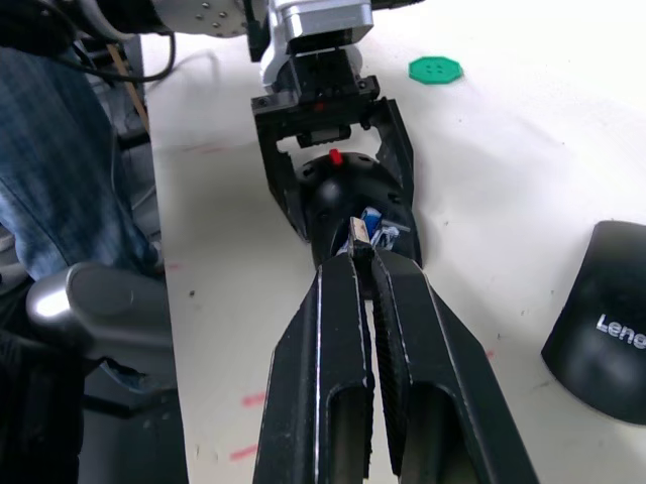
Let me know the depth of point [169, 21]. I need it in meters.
Approximately 0.271 m.
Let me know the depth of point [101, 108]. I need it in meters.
Approximately 0.783 m.
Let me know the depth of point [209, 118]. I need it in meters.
Approximately 0.338 m.
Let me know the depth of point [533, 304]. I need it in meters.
Approximately 0.195 m.
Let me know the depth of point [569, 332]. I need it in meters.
Approximately 0.170 m.
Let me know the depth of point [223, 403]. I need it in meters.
Approximately 0.175 m.
